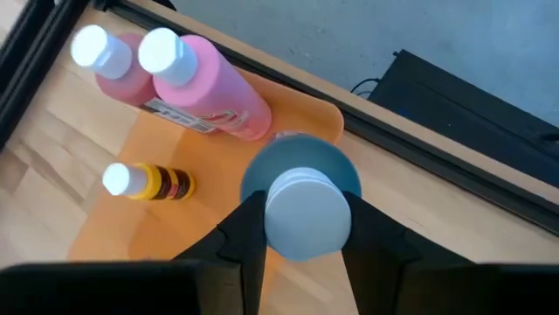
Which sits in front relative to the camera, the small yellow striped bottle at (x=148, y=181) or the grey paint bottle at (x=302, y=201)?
The grey paint bottle sits closer.
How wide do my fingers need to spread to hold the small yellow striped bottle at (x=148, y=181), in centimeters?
It's about 3.3 cm across.
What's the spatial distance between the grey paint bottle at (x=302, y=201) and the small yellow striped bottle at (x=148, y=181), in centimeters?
They're about 20.4 cm apart.
